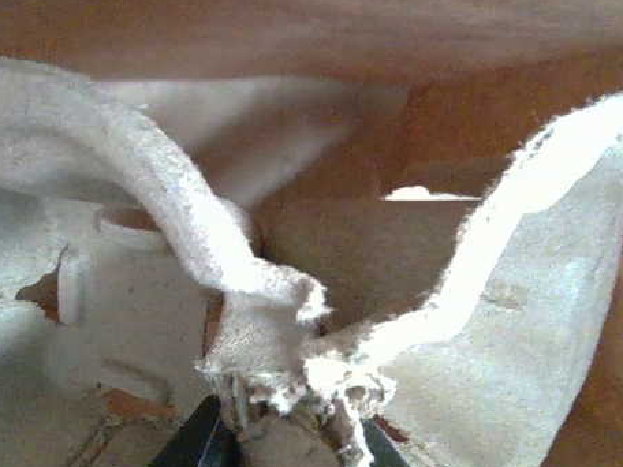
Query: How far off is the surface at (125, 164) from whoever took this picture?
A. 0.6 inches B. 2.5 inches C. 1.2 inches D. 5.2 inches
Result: B. 2.5 inches
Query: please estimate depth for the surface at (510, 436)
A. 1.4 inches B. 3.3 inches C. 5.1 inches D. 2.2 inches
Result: C. 5.1 inches
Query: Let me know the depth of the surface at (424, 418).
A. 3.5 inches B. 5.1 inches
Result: B. 5.1 inches
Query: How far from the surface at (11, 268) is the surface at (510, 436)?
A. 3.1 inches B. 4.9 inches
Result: B. 4.9 inches
